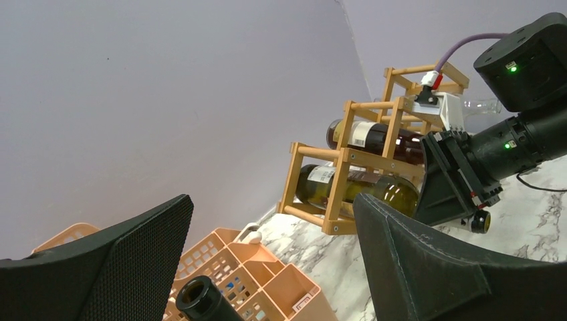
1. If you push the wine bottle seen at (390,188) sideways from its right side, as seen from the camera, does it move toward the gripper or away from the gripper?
Toward the gripper
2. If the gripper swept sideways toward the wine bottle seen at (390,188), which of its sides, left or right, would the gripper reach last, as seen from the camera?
Right
